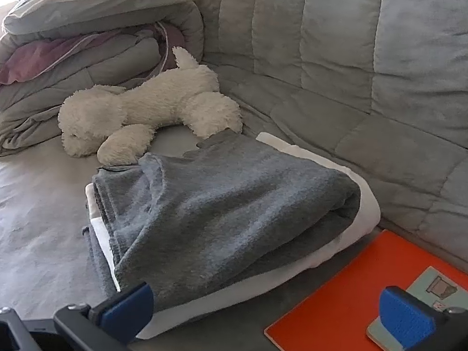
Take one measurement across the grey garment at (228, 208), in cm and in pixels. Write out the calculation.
Physical size ≈ 17.2 cm
Endpoints: (111, 246), (340, 172)
Apparent size = √((340 - 111)² + (246 - 172)²) = 241 px
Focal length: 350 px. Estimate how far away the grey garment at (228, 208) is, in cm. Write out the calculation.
Distance from the camera = focal length × physical size / apparent size = 350 × 17.2 / 241 = 25.0 cm
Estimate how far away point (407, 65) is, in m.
0.343
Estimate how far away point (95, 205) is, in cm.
29.0
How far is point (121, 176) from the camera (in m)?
0.307
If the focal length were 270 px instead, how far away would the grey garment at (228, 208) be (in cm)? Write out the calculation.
Distance from the camera = focal length × physical size / apparent size = 270 × 17.2 / 241 = 19.3 cm
